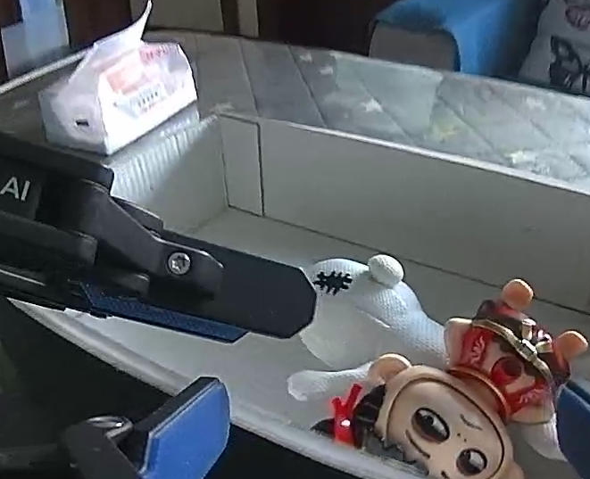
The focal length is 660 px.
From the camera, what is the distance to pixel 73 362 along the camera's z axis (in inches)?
10.51

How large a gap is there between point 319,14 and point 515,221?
246.0cm

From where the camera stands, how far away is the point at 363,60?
690 mm

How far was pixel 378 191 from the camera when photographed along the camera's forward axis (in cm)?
36.3

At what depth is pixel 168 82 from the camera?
1.898ft

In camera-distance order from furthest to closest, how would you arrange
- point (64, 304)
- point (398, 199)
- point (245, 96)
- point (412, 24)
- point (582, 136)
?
point (412, 24)
point (245, 96)
point (582, 136)
point (398, 199)
point (64, 304)

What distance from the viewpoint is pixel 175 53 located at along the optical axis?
1.923 ft

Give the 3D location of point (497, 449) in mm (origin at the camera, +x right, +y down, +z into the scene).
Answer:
(64, 68, 199)

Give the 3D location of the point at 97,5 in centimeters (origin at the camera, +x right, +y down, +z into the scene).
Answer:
(-92.2, -104.5, 279.9)

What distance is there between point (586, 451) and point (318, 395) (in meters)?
0.160

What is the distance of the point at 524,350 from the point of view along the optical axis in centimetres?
20.8

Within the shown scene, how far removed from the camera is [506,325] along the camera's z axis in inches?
8.56

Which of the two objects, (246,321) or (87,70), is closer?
(246,321)

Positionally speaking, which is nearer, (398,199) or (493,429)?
(493,429)

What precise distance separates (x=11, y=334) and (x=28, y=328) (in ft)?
0.088

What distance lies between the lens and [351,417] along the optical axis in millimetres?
214

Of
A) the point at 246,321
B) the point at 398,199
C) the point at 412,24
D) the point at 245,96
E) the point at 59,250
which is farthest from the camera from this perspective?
the point at 412,24

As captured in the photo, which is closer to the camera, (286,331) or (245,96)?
(286,331)

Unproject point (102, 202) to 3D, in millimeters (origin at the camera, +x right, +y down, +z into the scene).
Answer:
(-37, -7, 123)

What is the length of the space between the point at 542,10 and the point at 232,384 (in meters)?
1.606

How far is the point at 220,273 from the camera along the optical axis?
0.155 metres

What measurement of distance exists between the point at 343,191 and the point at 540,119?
0.820 ft

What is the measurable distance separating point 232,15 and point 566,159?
94.13 inches
